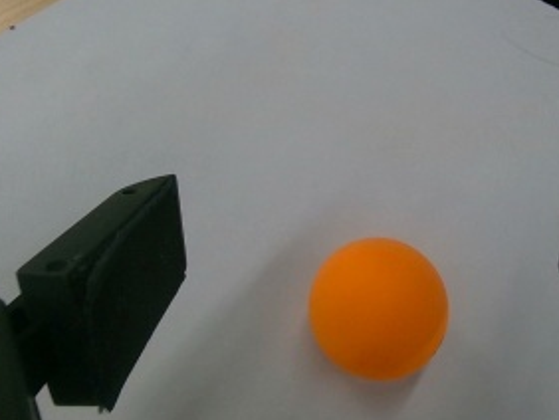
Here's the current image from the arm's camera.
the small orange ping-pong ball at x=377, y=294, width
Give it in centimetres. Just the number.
3.8

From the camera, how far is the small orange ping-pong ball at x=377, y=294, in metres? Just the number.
0.113

